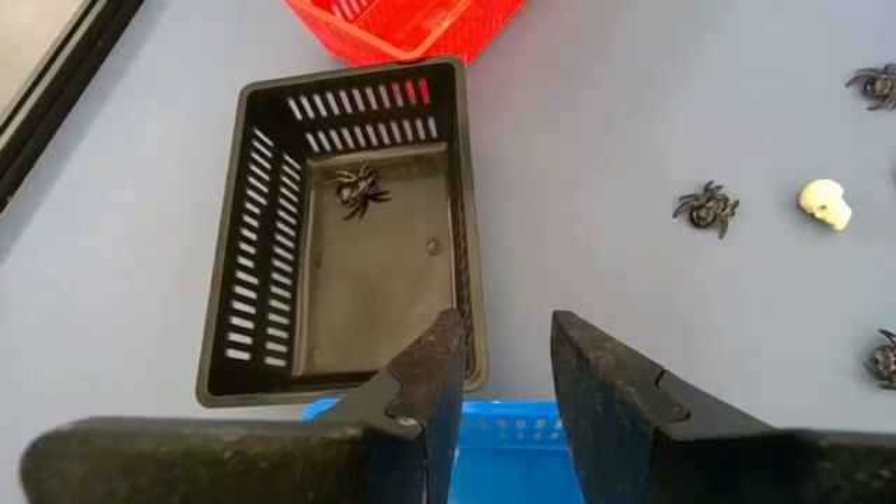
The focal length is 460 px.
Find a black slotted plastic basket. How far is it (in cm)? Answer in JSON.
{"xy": [352, 238], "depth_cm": 24.8}
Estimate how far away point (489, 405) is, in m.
0.153
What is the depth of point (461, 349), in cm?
8.9
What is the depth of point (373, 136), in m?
0.254
